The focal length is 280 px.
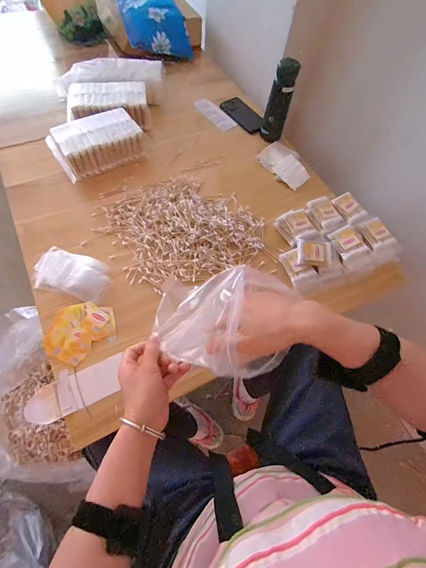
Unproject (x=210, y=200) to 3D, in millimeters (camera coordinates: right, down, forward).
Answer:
(-6, -205, 681)

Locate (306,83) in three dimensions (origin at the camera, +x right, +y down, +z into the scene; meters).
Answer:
(0.250, -0.535, 0.745)

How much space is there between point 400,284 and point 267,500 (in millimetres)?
480

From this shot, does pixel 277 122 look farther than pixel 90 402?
Yes

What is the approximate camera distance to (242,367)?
0.304 meters

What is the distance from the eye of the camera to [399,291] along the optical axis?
1.899ft

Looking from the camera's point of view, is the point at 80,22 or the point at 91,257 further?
the point at 80,22

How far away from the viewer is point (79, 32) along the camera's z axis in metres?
0.936

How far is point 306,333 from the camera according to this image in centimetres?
29.7

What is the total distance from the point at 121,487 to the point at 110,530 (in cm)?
10.6

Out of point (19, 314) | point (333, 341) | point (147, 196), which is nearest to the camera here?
point (333, 341)

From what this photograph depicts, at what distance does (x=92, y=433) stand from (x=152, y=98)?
2.819ft

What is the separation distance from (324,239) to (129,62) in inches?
29.74

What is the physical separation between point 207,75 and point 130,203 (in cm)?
59.4

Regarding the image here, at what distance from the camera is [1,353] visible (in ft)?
2.578

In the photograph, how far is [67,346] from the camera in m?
0.498

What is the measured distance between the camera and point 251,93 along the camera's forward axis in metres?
0.842

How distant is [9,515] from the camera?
0.687 meters

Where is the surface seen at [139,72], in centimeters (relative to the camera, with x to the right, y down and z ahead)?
(-21.1, -60.6, 79.9)

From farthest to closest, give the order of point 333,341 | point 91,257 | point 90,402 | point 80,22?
point 80,22, point 91,257, point 90,402, point 333,341

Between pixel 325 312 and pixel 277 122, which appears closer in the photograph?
pixel 325 312

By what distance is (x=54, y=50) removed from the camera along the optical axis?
1003 mm

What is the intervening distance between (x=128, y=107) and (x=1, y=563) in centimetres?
113.2
